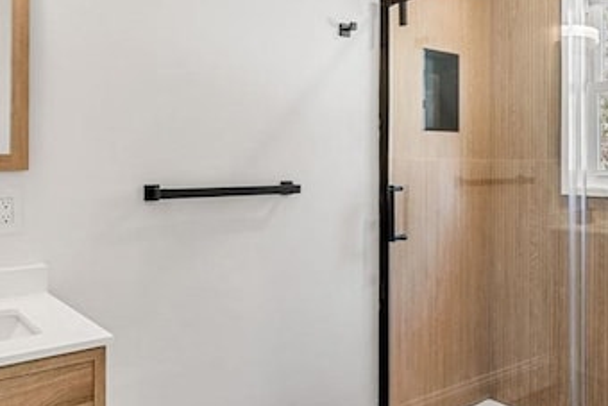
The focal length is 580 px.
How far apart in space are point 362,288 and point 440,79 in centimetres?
99

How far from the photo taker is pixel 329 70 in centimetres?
244

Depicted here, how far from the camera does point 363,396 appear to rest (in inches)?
105

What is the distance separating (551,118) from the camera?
7.66 feet

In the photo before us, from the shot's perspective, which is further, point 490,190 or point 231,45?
point 490,190

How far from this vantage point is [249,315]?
2.22m

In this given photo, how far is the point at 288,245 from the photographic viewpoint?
2.34 m

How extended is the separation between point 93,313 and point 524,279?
1736 millimetres

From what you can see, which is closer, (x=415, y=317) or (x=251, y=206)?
(x=251, y=206)

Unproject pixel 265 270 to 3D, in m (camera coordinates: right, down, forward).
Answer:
(-0.16, 0.26, 2.26)

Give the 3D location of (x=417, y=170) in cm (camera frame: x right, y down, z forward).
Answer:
(49, -15, 265)

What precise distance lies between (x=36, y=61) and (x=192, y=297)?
950mm

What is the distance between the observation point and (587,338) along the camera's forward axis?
2.44m

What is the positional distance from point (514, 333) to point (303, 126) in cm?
124

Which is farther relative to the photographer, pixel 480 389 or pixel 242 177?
pixel 480 389

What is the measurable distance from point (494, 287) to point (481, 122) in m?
0.71

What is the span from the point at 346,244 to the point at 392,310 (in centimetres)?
40

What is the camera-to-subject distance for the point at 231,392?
217cm

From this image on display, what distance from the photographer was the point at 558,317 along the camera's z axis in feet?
8.05

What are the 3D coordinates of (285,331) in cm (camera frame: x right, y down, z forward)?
(-8, 51, 235)

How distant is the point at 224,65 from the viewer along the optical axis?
2079mm
